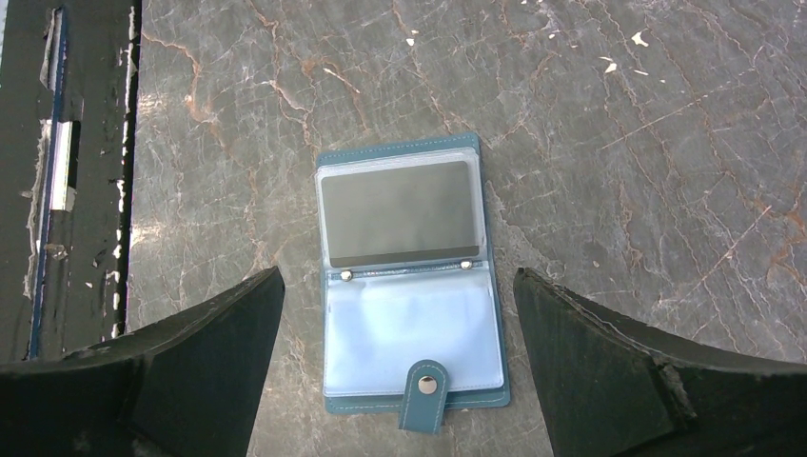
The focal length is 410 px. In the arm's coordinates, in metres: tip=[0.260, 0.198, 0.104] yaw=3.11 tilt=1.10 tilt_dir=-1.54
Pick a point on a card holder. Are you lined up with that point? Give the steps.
Card holder: pixel (410, 295)
Where the gripper would land if lowered straight down: (419, 291)
Gap right in the picture ≈ -0.004 m
Gap up in the picture ≈ -0.003 m
Picture right, in the arm's axes = (cos(yaw), sin(yaw)) = (cos(3.11), sin(3.11)) = (-1.000, 0.032)
Picture up, in the arm's axes = (-sin(yaw), cos(yaw)) = (-0.032, -1.000)
Move = gap right · picture right + gap up · picture up = -0.004 · (-1.000, 0.032) + (-0.003) · (-0.032, -1.000) = (0.004, 0.003) m
New position = tip + move = (0.260, 0.198) + (0.004, 0.003) = (0.264, 0.201) m
Distance to move = √(0.004² + 0.003²) = 0.005 m
Lined up (within 0.02 m)? 0.005 < 0.02, so yes
